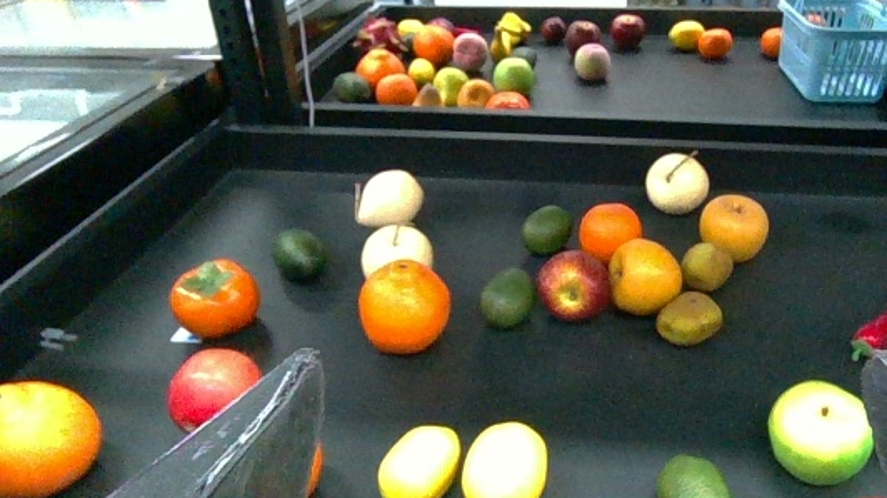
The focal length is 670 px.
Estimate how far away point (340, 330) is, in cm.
74.7
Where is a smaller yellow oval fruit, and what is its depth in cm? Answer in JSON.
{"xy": [419, 468], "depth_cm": 54.3}
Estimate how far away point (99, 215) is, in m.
0.822
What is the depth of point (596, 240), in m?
0.822
